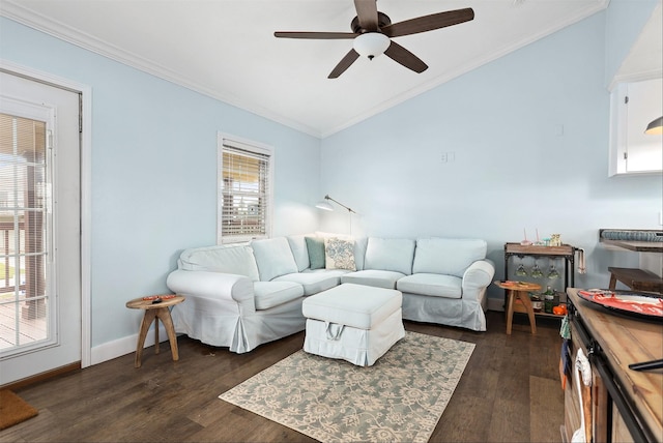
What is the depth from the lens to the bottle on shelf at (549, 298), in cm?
360.9
